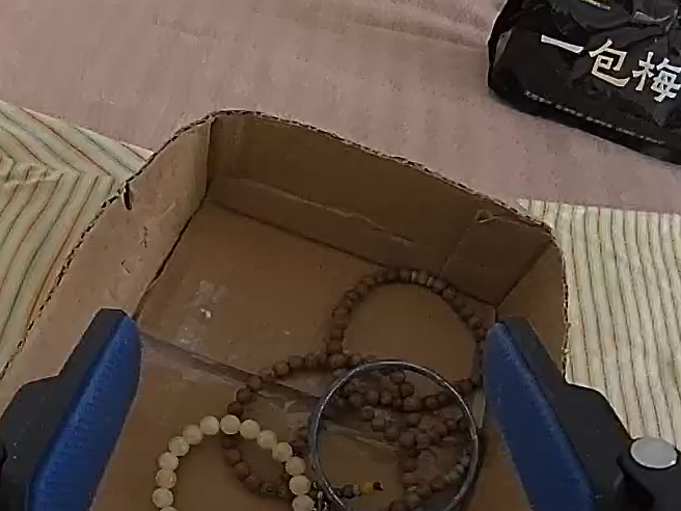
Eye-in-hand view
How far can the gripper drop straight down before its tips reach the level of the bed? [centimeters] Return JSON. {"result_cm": 12.9}
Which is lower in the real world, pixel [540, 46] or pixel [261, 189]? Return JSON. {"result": "pixel [261, 189]"}
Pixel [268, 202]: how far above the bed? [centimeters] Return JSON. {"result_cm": 1.8}
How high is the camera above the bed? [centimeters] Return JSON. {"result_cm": 24.4}
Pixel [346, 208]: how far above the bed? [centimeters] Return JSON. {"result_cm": 2.9}
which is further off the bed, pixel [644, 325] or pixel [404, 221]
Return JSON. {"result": "pixel [404, 221]"}
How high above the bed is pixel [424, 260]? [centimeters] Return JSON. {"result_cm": 1.7}
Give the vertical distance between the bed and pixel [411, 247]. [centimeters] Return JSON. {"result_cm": 2.1}
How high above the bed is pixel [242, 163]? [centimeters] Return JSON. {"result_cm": 3.5}
